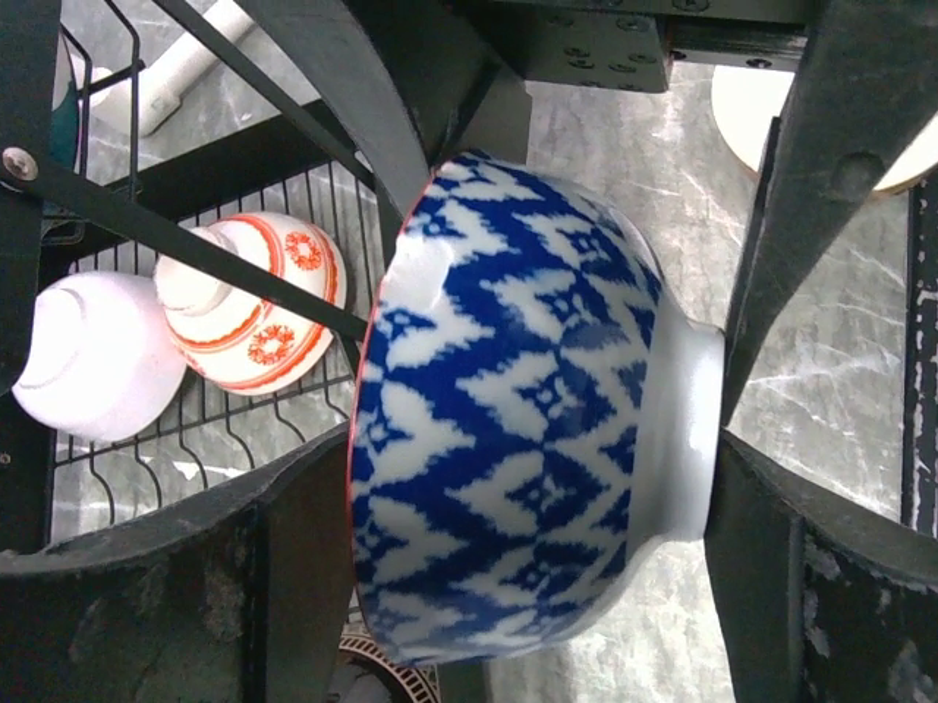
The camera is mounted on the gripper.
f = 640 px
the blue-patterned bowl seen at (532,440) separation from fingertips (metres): 0.053
